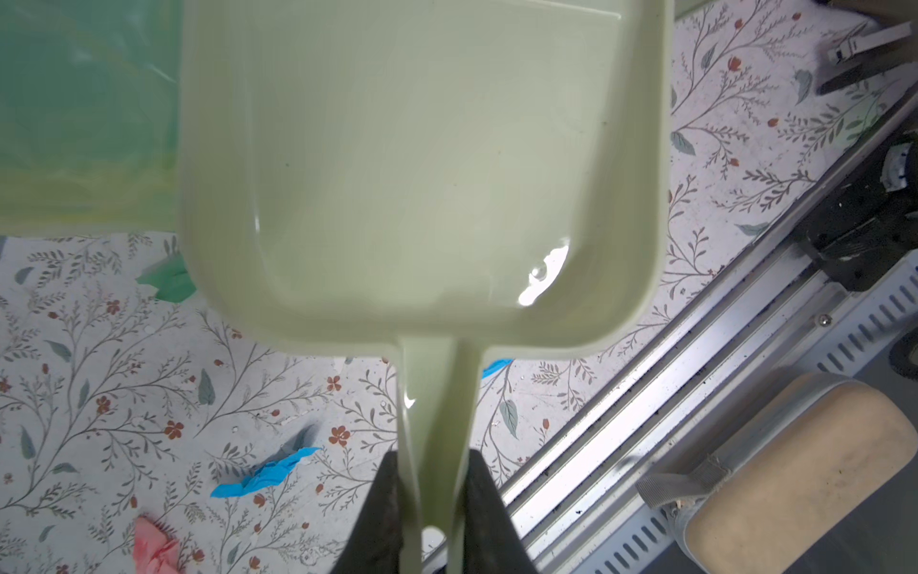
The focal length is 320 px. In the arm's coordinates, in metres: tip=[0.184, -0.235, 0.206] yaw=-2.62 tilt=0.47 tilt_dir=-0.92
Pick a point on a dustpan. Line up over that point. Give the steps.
Dustpan: at (425, 154)
Where the gripper would land: (428, 471)
Offset right in the image ≈ -0.001 m
Offset up in the image ≈ 0.091 m
Image right, in the arm's axes = (cos(yaw), sin(yaw)) = (cos(-2.62), sin(-2.62)) = (-0.867, -0.498)
Image up, in the arm's axes = (-sin(yaw), cos(yaw)) = (0.498, -0.867)
Move = offset right × image right + offset up × image up = -0.001 × (-0.867, -0.498) + 0.091 × (0.498, -0.867) = (0.046, -0.078) m
Target = tip + move = (0.184, -0.235) + (0.046, -0.078) = (0.230, -0.313) m
Distance to move = √(0.046² + (-0.078)²) = 0.091 m
Lined up before moving (within 0.02 m)? 0.091 ≥ 0.02, so no
